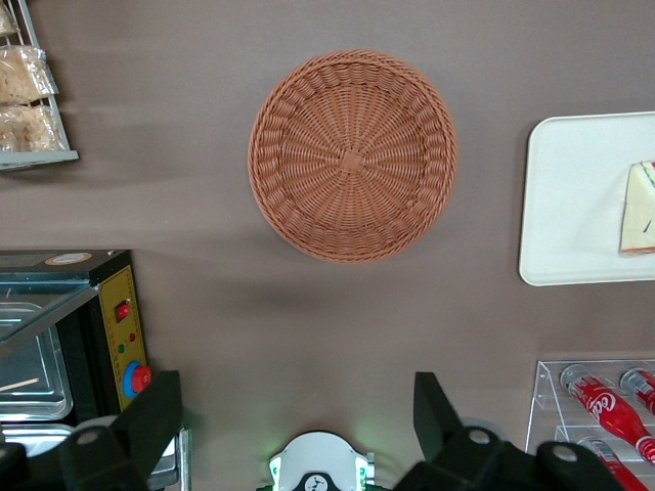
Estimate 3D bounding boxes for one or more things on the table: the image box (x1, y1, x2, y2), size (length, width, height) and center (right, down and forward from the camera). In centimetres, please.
1. round wicker basket: [249, 50, 457, 263]; [28.4, 28.2, 5.9]; [3.6, -12.2, 58.4] cm

